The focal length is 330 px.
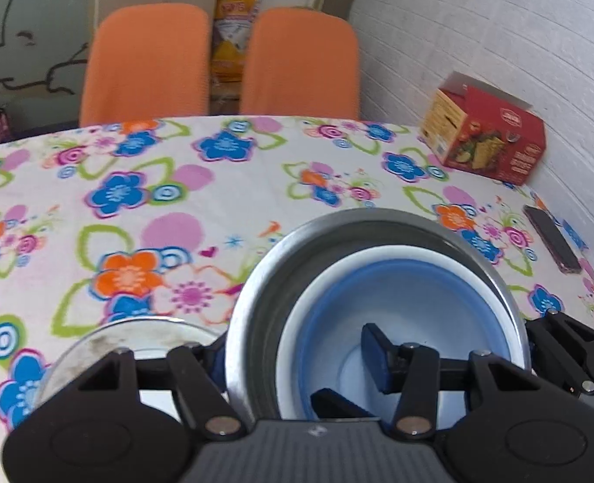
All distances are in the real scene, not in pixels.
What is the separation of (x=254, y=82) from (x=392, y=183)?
1.957 feet

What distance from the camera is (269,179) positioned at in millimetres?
401

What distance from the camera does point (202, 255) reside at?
30.0 cm

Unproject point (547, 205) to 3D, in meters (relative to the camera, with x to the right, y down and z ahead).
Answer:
(0.525, -0.082, 0.535)

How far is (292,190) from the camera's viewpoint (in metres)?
0.395

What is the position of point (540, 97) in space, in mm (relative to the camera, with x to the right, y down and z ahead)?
(515, -320, 502)

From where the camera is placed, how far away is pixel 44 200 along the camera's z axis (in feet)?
1.005

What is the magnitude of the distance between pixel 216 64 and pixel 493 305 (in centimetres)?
122.7

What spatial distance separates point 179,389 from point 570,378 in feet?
0.516

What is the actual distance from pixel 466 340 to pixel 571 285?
1.400 feet

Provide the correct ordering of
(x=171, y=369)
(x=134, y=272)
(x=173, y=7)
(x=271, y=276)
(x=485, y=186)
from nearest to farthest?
(x=171, y=369) → (x=271, y=276) → (x=134, y=272) → (x=485, y=186) → (x=173, y=7)

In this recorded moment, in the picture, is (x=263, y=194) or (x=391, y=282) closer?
(x=391, y=282)

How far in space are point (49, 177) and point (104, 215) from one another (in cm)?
13.3

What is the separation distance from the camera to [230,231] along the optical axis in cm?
32.9

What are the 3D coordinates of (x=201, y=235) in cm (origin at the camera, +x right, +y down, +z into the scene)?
(-9.6, -0.6, 31.8)

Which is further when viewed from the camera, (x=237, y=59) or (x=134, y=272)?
(x=237, y=59)

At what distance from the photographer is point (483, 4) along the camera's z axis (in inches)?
22.09

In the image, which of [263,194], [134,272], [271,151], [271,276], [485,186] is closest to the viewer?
[271,276]

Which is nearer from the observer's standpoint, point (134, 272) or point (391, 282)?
point (391, 282)

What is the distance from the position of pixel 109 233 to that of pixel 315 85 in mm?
805

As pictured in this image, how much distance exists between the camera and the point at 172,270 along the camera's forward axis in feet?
0.926

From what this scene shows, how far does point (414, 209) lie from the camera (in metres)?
0.419

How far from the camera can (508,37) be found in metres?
0.530
